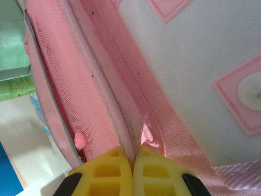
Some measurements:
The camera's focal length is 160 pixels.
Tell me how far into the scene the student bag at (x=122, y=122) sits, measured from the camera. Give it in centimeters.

8 centimeters

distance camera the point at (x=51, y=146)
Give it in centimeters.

66 centimeters

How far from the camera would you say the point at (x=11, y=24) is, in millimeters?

357 millimeters

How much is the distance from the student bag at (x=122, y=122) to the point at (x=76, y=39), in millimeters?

57 millimeters

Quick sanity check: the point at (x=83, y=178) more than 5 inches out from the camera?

no

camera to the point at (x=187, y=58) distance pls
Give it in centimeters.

8 centimeters

